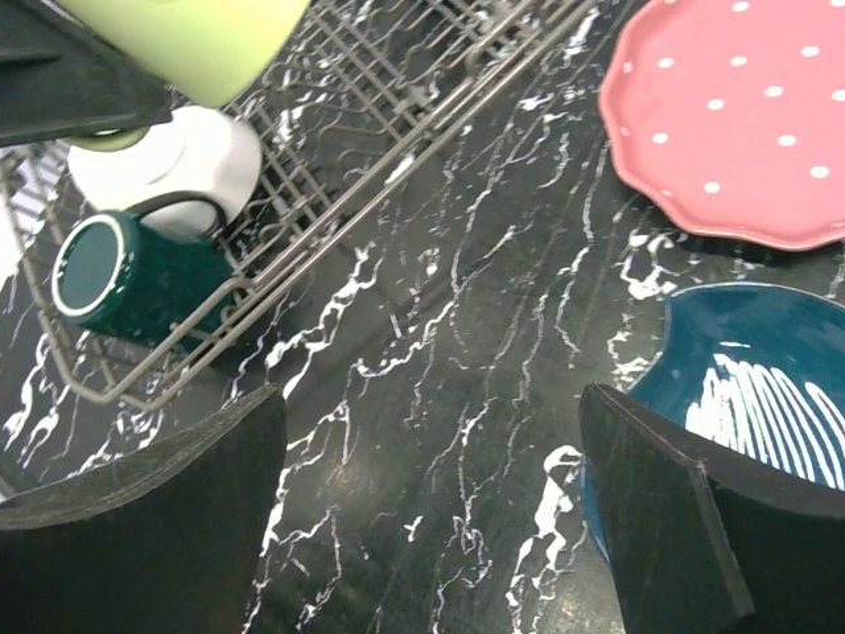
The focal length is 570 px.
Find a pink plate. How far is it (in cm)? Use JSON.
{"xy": [800, 112], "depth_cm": 30.8}
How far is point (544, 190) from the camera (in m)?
0.366
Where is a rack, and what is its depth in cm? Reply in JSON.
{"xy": [388, 71], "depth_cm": 44.2}
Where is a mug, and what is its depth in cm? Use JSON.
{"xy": [197, 152], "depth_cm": 41.7}
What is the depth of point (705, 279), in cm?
31.5
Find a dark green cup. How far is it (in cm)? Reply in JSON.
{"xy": [135, 278], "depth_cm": 36.0}
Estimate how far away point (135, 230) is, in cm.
36.6
